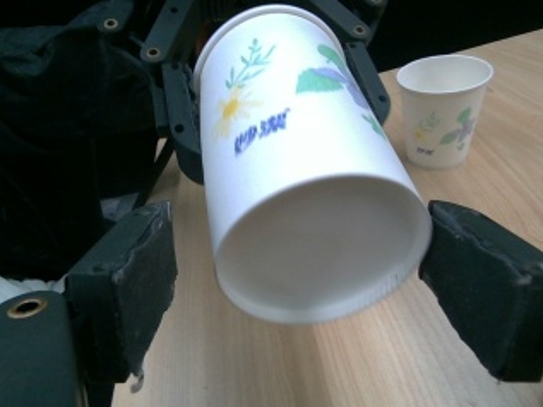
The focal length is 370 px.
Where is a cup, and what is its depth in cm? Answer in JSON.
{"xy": [292, 146], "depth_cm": 8.6}
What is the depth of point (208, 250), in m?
0.324
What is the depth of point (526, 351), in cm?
6.5
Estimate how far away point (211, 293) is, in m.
0.288
